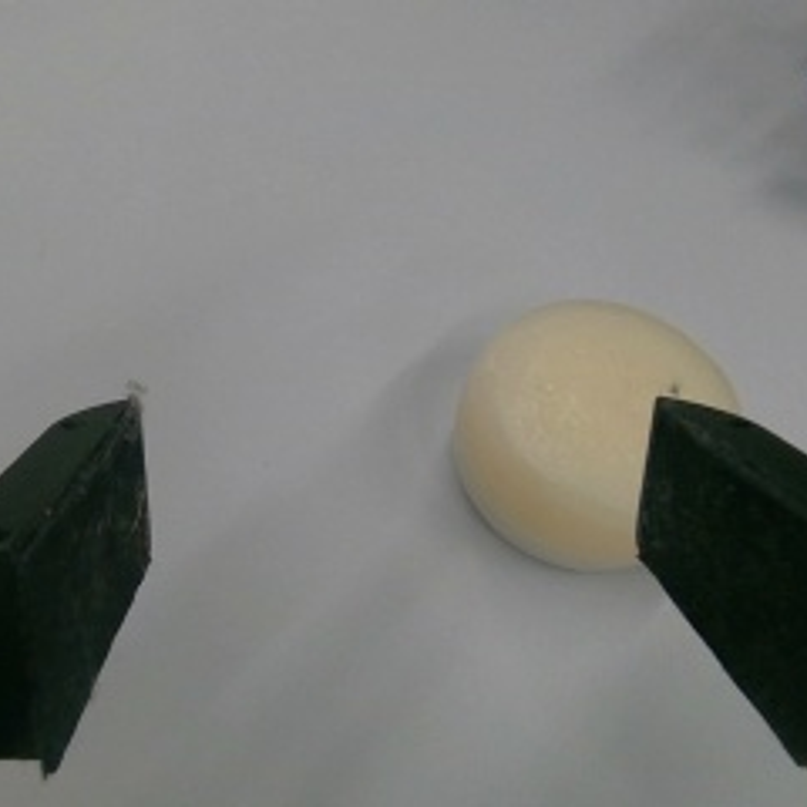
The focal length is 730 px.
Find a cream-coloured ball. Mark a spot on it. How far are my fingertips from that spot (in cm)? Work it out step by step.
Where the fingertips would meet: pixel (381, 452), depth ≈ 11.4 cm
Cream-coloured ball: pixel (580, 364), depth ≈ 17.5 cm
Ahead = object depth - fingertip depth = 17.5 - 11.4 = 6.1 cm
Right of the fingertips ≈ 5.3 cm
Down from the fingertips ≈ -1.7 cm
Straight-line distance = sqrt(ahead^2 + right^2 + down^2) = sqrt(6.1^2 + 5.3^2 + (-1.7)^2) = 8.3 cm
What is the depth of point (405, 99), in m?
0.290
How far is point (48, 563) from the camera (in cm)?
7.1
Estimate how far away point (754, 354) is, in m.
0.225
